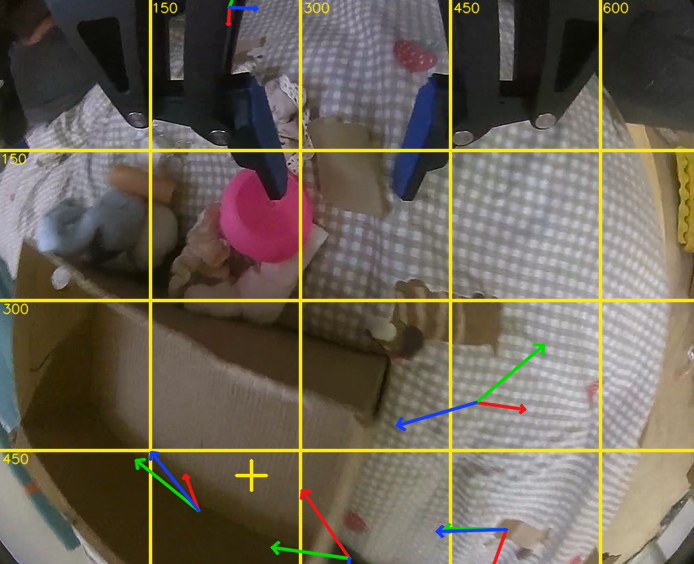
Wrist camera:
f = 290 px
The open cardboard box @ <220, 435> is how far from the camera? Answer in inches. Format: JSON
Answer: {"value_in": 6.7}
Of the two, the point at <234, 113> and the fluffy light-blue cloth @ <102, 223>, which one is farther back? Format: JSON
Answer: {"value": "fluffy light-blue cloth @ <102, 223>"}
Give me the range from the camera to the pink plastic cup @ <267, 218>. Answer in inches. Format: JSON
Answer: {"value_in": 4.8}
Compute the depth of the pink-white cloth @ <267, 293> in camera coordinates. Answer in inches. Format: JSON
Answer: {"value_in": 5.6}
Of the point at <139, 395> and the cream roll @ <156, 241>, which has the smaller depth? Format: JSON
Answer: {"value": "cream roll @ <156, 241>"}
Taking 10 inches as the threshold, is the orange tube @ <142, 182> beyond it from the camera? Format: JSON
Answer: {"value": false}
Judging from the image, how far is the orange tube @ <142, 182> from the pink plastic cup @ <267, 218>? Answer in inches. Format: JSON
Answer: {"value_in": 4.0}
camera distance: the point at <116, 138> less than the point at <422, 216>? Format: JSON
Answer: {"value": false}
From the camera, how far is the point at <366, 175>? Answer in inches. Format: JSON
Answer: {"value_in": 4.8}
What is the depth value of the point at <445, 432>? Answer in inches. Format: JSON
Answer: {"value_in": 5.6}
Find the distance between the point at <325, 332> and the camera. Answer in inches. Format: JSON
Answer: {"value_in": 6.0}
